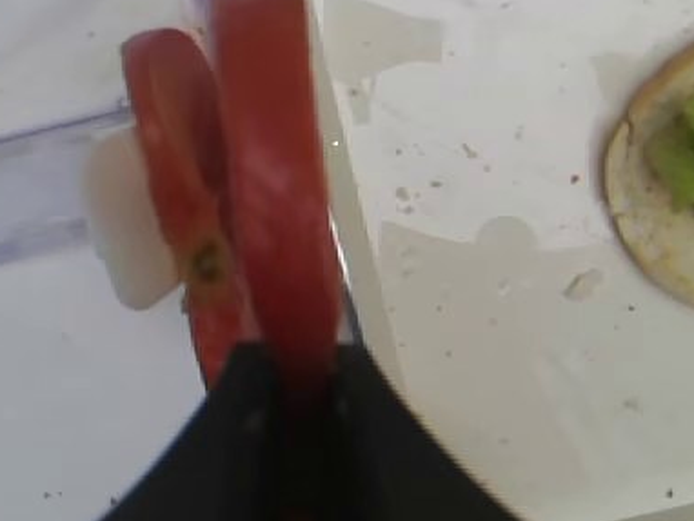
Input: Which is nearer to the camera, would you say: the spot at pixel (158,137) or the tomato slice @ (271,191)?
Output: tomato slice @ (271,191)
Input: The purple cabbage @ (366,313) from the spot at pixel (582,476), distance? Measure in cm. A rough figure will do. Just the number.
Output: Can't see any purple cabbage.
Input: Under 10 centimeters from the camera, the spot at pixel (102,129)? Reply YES or NO.
Output: NO.
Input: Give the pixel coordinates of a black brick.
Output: No black brick in view.
Input: Give me the depth of the spot at pixel (665,187). Measure in cm. A rough figure will do. Just the number.
Output: 24
